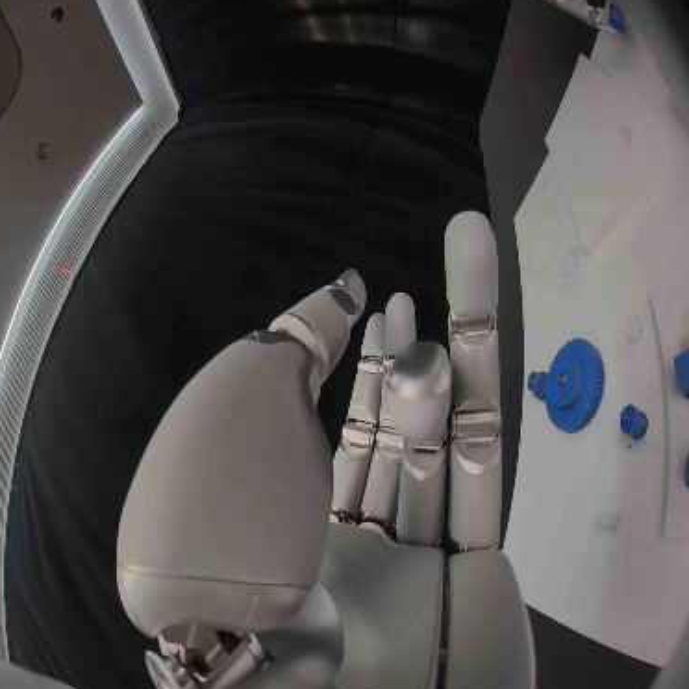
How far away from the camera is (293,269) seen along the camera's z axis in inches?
27.02

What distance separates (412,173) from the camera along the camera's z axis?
815 mm

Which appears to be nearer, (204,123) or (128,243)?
(128,243)

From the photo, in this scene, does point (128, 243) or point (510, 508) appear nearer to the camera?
point (510, 508)

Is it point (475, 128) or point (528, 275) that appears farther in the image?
point (475, 128)

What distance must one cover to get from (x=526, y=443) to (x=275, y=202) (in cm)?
83.3

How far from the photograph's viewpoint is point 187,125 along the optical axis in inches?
42.56

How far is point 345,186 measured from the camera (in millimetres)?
793

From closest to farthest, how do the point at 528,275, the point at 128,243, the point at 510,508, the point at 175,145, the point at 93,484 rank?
the point at 510,508
the point at 528,275
the point at 93,484
the point at 128,243
the point at 175,145

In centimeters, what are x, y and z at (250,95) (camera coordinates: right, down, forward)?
(-44.1, -105.9, 103.5)

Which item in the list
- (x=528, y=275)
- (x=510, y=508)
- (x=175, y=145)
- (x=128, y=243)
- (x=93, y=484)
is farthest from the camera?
(x=175, y=145)

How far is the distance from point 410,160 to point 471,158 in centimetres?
27.0

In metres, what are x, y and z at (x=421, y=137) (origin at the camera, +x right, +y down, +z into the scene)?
(0.324, -0.666, 0.890)

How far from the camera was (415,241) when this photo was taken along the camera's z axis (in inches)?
28.09

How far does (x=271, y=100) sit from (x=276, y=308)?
3.373 feet

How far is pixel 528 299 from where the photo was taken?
0.279m

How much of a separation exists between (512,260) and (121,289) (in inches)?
45.04

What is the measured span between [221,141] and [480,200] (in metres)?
1.098

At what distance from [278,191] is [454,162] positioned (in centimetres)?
65.9

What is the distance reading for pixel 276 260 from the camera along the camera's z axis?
2.294 ft

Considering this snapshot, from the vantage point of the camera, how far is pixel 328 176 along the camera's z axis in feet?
2.663

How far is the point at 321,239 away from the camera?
2.360ft

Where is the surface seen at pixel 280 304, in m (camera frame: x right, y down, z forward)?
(-0.167, -0.086, 0.652)
